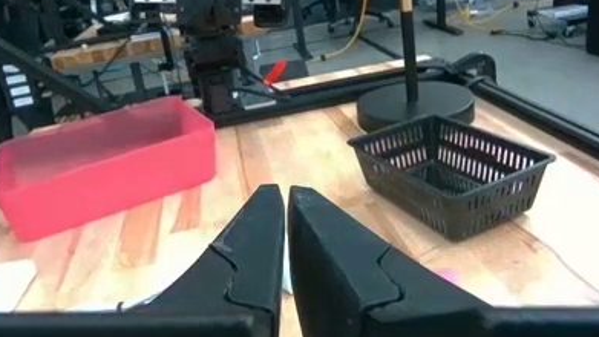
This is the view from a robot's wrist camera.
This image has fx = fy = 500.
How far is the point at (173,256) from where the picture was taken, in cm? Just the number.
46.7
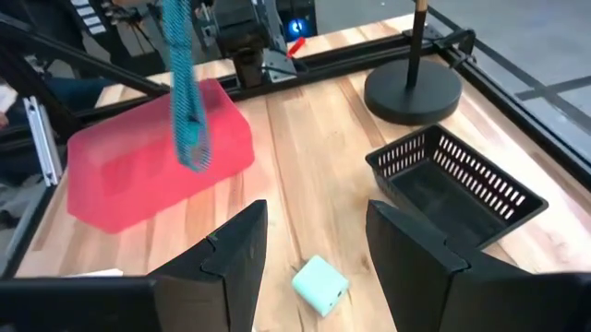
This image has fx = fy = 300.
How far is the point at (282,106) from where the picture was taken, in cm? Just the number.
55.0
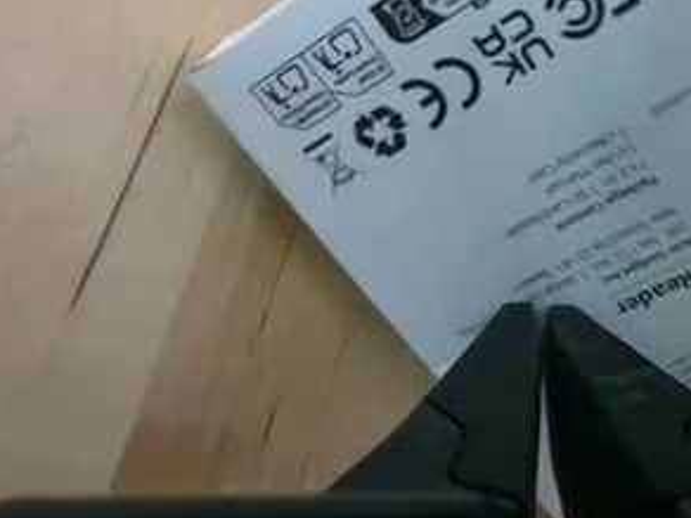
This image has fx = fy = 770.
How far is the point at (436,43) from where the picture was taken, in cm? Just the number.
9.0
